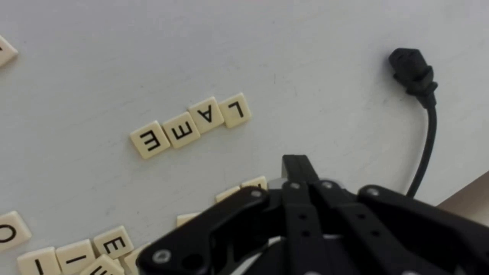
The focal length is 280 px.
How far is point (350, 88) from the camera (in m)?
0.223
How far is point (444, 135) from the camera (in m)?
0.273
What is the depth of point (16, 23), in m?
0.142
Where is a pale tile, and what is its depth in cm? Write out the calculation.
Pixel: (180, 128)
Opposite edges: (174, 117), (188, 143)
Size in the image = √((188 - 174)² + (143 - 117)²) = 30 px
Actual size ≈ 1.9 cm
Depth = focal length · actual size / size in the image = 280 · 1.9 / 30 = 17.7 cm
